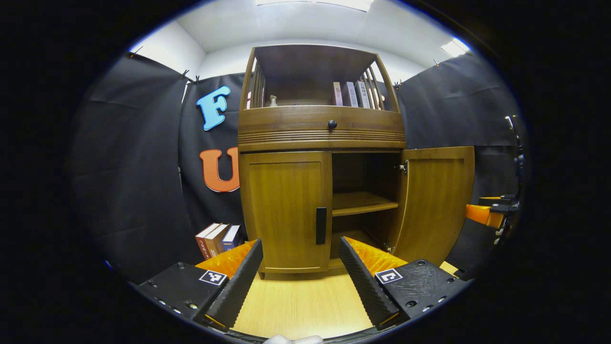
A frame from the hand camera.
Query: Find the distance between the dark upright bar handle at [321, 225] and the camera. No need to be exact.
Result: Relative to the camera, the dark upright bar handle at [321, 225] sits at a depth of 42 centimetres.
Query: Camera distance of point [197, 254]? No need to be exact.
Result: Seen from the camera, point [197, 254] lies at a depth of 70 centimetres.
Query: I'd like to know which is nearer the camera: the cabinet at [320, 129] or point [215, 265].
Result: Weighing the cabinet at [320, 129] against point [215, 265] for camera distance, the nearer is point [215, 265].
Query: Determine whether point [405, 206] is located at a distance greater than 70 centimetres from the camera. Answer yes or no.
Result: no
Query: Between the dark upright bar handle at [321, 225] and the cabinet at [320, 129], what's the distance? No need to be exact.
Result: Measured point to point, the dark upright bar handle at [321, 225] and the cabinet at [320, 129] are 31 centimetres apart.
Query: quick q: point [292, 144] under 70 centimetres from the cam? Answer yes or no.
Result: yes
